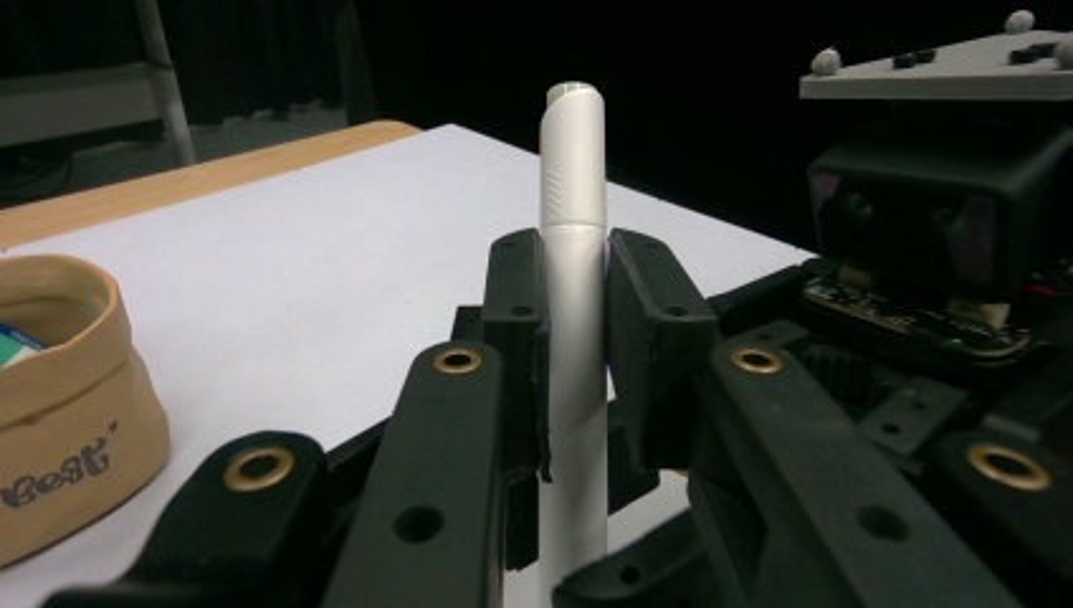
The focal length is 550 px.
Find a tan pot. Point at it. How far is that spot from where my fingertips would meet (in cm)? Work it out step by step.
Where the fingertips would meet: pixel (560, 280), depth: about 10.8 cm
Tan pot: pixel (84, 419), depth: about 17.8 cm
Forward = object depth - fingertip depth = 17.8 - 10.8 = 7.0 cm
Right of the fingertips: about -15.3 cm
Down from the fingertips: about 4.2 cm
Straight-line distance = sqrt(forward^2 + right^2 + down^2) = sqrt(7.0^2 + (-15.3)^2 + 4.2^2) = 17.3 cm
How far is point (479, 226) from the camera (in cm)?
42.1
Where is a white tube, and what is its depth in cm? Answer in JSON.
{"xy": [578, 411], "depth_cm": 10.0}
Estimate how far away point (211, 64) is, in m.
2.087
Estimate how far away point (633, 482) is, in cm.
12.4
